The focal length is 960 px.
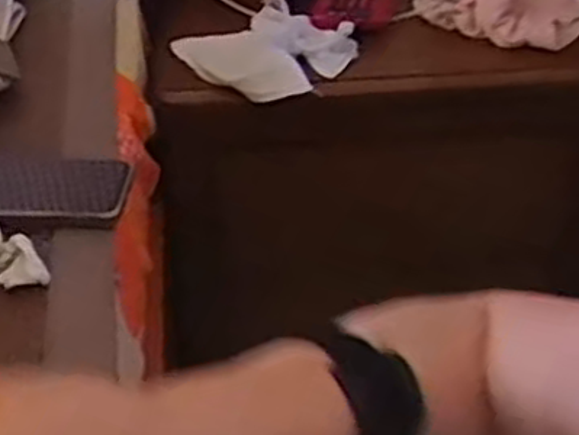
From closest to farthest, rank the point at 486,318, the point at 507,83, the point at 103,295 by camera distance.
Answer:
the point at 486,318, the point at 103,295, the point at 507,83

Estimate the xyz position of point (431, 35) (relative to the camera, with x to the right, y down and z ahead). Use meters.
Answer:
(0.143, -0.183, 0.967)

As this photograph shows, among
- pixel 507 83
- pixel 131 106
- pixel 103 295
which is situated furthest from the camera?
pixel 507 83

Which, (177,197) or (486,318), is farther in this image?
(177,197)

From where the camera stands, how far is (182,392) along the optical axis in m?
0.335

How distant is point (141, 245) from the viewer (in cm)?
83.2

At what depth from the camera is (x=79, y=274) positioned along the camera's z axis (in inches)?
24.53

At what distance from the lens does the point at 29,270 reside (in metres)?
0.616

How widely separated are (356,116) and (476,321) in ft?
1.708

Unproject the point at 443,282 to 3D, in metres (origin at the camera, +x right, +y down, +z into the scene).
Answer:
(0.164, 0.069, 1.038)

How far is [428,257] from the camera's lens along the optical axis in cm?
102.1

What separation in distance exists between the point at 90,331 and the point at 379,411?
0.269 metres

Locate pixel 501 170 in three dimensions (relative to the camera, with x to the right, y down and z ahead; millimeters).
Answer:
(210, -47, 963)

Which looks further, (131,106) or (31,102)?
(31,102)

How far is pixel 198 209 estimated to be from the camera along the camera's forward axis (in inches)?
38.99

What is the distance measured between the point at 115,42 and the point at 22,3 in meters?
0.100

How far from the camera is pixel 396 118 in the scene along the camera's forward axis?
929mm

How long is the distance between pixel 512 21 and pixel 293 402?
0.681 metres

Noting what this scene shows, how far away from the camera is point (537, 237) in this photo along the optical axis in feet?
3.246

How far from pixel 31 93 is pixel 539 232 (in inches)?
21.37

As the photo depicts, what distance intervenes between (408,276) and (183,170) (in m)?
0.271

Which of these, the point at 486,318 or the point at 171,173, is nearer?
the point at 486,318

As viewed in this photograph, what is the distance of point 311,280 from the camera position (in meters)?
1.046
